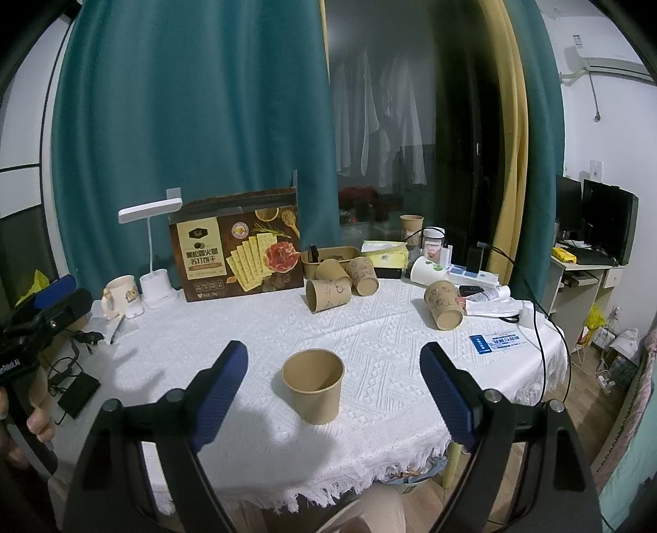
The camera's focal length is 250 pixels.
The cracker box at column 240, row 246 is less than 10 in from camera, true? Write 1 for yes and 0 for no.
0
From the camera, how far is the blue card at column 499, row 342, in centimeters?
I'd say 39.6 cm.
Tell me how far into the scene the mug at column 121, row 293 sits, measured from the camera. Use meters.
0.516 m.
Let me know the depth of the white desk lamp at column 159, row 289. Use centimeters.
Approximately 60.2 cm.
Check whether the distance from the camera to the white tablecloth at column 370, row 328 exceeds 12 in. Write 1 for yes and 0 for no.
1
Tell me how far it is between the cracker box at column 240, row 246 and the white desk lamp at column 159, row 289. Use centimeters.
About 29.2 cm, straight-line.
